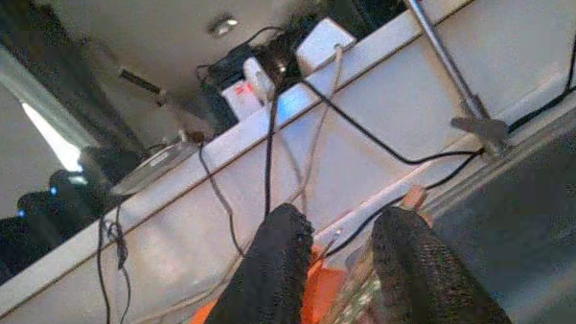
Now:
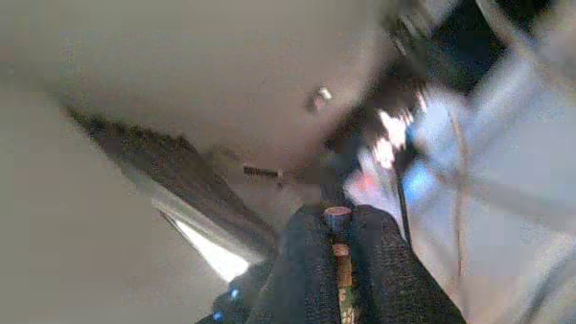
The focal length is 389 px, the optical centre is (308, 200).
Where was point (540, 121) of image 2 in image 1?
[405, 70]
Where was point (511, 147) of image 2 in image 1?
[377, 85]
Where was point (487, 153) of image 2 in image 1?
[356, 85]
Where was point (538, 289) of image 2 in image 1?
[365, 211]
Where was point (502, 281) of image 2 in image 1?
[340, 200]
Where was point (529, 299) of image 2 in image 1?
[356, 218]
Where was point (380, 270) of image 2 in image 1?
on the gripper
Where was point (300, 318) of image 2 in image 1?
on the gripper
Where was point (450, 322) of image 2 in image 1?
on the gripper
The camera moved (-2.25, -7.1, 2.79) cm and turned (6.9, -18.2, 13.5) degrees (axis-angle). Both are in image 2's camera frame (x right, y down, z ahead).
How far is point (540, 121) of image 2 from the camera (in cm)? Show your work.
In image 1: (405, 70)
Lens distortion: small
Corrected for the turn = (405, 70) rotated by (-6.9, 18.2, -13.5) degrees = (512, 71)
Parallax in y = 71 − 121 = -50 px
Pixels from centre = 71 − 200 = -129 px
Depth = (focal length × move down − pixels from centre × move ahead) / parallax = (389 × (-7.1) − (-129) × 2.79) / (-50) = (-2761.9 − (-359.91)) / (-50) = -2401.99 / (-50) = 48.0 cm
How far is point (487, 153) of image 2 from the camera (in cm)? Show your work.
In image 1: (356, 85)
Lens distortion: small
Corrected for the turn = (356, 85) rotated by (-6.9, 18.2, -13.5) degrees = (461, 104)
Parallax in y = 104 − 153 = -49 px
Pixels from centre = 104 − 200 = -96 px
Depth = (focal length × move down − pixels from centre × move ahead) / parallax = (389 × (-7.1) − (-96) × 2.79) / (-49) = (-2761.9 − (-267.84)) / (-49) = -2494.06 / (-49) = 50.9 cm
